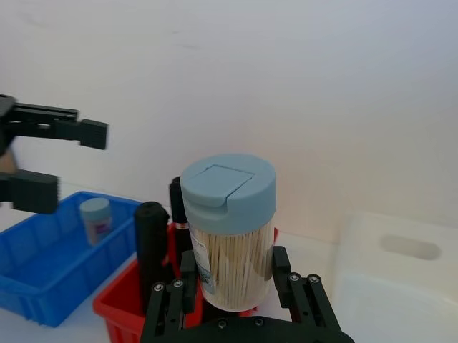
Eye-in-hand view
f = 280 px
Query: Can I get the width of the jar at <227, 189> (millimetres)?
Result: 40 millimetres.
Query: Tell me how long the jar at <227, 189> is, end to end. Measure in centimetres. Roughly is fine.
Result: 8 centimetres.
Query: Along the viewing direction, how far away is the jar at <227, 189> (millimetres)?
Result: 122 millimetres.
